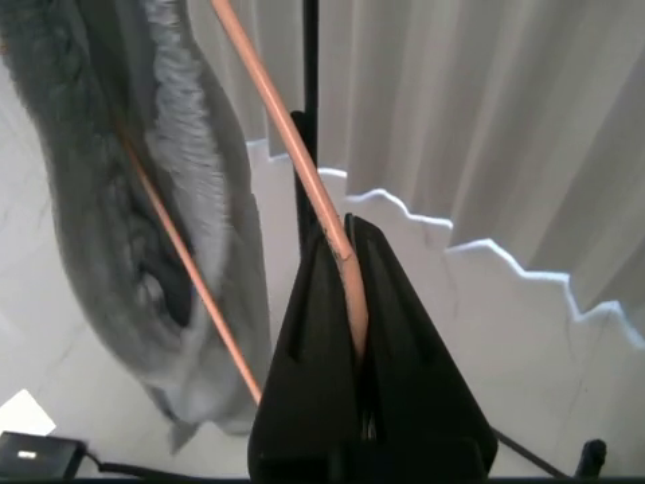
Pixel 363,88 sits 1327 mm from the camera.
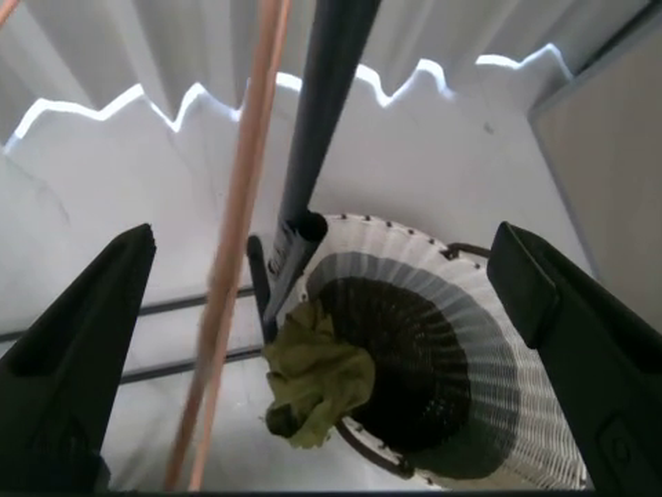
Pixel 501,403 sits 841 mm from the camera.
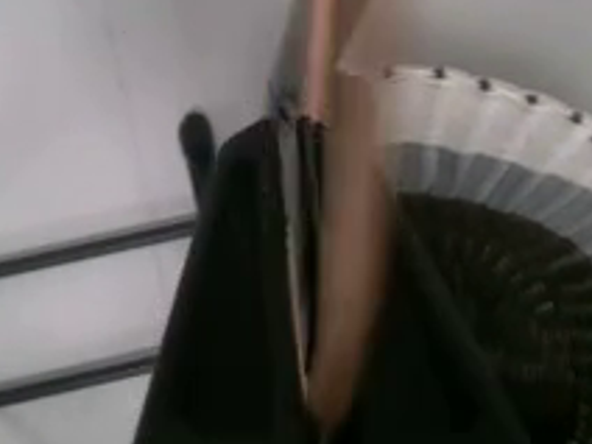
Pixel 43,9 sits 1084 mm from the camera.
